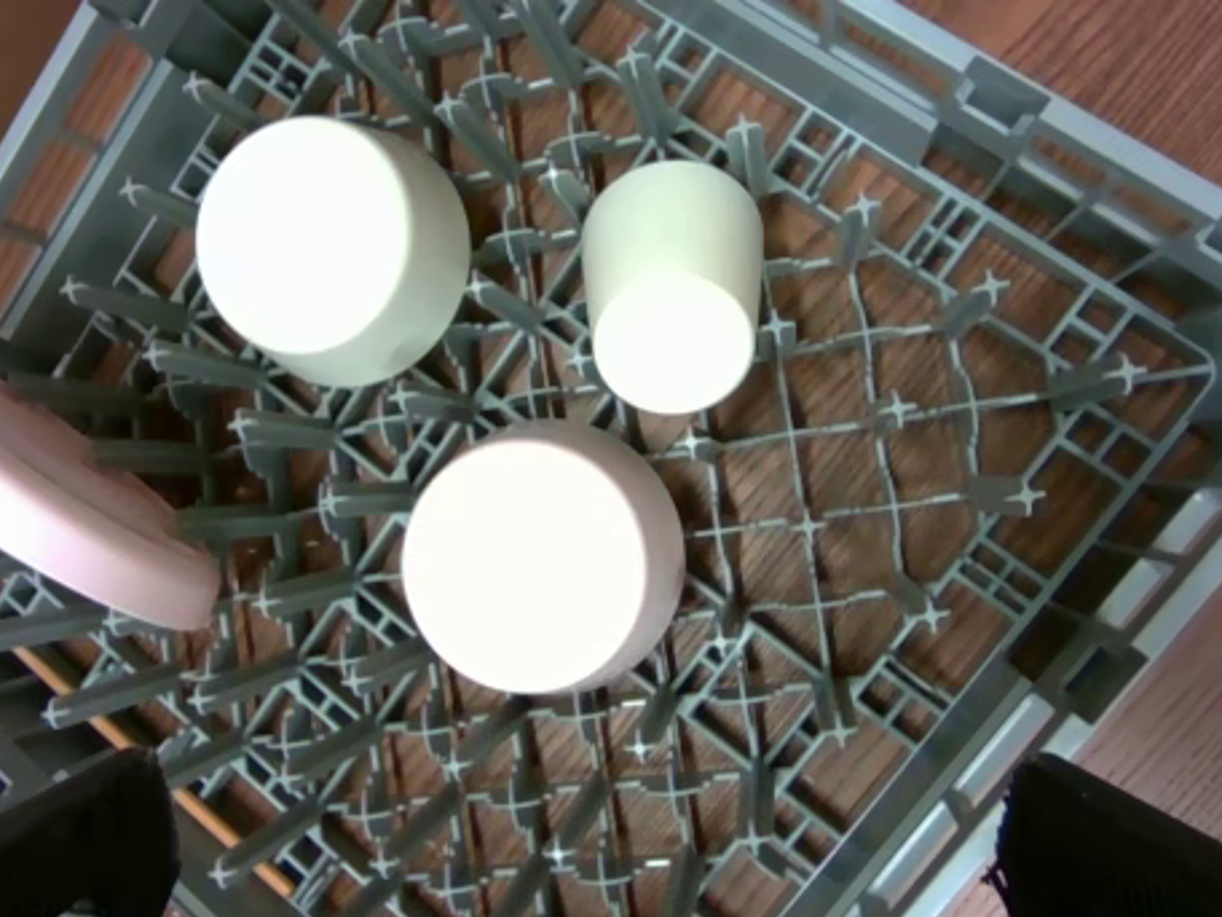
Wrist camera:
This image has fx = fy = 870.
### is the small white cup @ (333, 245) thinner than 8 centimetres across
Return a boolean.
False

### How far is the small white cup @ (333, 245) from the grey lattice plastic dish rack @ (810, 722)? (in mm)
291 millimetres.

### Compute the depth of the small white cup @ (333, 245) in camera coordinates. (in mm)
355 millimetres.

